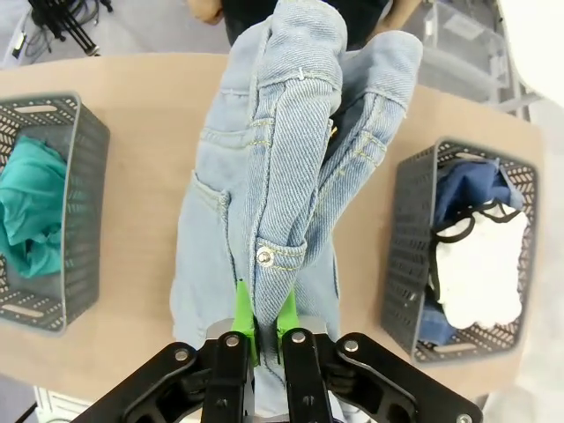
1. Tell me if the surface at (68, 249) is beyond 0.6 meters from the camera.
no
2. Tell me if the surface at (21, 110) is beyond 0.2 meters from the camera.
yes
3. Tell me if the surface at (39, 56) is beyond 0.7 meters from the camera.
yes
4. Tell me if the surface at (105, 51) is beyond 0.51 meters from the camera.
yes
5. Tell me if the surface at (481, 315) is beyond 0.3 meters from the camera.
yes
6. Tell me if the surface at (510, 278) is beyond 0.3 meters from the camera.
yes
7. How far apart are the surface at (105, 51) and the surface at (21, 110) in real space, point to point in m? Digits only.
1.226
8. For this image, determine the depth of the surface at (508, 17). Answer in m. Digits only.
0.536
